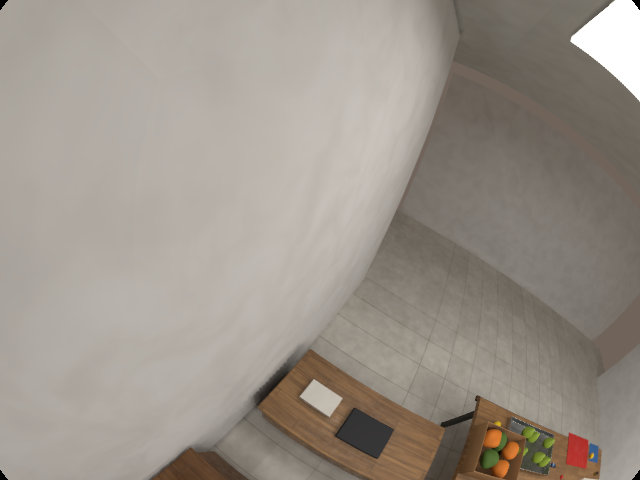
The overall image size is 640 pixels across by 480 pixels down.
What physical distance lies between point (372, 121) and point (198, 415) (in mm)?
1813

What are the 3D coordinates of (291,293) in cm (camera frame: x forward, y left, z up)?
(123.9, 15.2, -28.6)

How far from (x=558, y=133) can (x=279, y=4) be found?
6326mm

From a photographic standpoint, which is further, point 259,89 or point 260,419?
point 260,419

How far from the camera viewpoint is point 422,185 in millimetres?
5661

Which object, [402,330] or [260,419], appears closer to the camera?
[260,419]

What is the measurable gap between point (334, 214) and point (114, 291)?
99.0cm

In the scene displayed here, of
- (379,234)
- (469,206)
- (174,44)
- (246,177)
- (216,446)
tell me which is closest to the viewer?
(174,44)

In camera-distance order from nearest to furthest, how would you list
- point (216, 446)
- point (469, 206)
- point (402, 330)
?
point (216, 446), point (402, 330), point (469, 206)

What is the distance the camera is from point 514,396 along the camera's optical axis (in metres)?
2.492

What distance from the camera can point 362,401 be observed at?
5.990ft

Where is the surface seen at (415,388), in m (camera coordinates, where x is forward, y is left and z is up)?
(2.645, -1.317, -2.047)

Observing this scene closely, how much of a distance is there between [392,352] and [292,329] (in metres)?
2.098

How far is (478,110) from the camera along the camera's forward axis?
3979mm

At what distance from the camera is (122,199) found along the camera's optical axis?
0.291m

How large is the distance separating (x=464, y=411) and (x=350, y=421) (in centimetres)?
219.0

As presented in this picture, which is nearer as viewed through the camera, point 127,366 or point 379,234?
point 127,366

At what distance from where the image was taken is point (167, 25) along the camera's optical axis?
18.8cm

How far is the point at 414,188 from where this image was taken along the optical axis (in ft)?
19.117

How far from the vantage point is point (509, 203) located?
14.596ft

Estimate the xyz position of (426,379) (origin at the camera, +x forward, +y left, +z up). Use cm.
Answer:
(276.5, -153.0, -200.5)

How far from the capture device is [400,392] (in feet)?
8.481

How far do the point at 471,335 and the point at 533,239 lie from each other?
3.325 m
